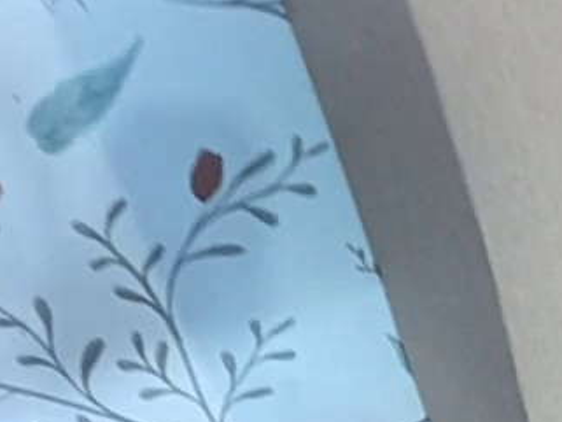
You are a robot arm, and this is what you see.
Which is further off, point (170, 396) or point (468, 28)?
Point (170, 396)
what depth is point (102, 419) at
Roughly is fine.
14 centimeters
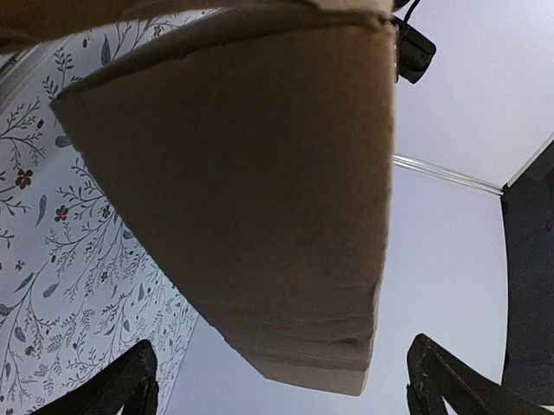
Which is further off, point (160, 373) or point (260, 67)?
Point (160, 373)
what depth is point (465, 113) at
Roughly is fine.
73 centimeters
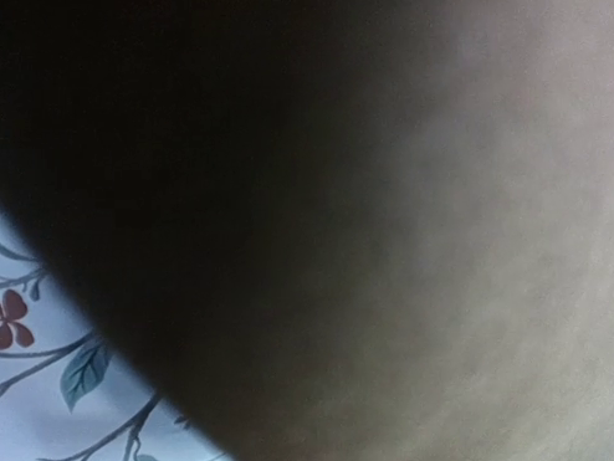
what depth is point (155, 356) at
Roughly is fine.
8 centimeters
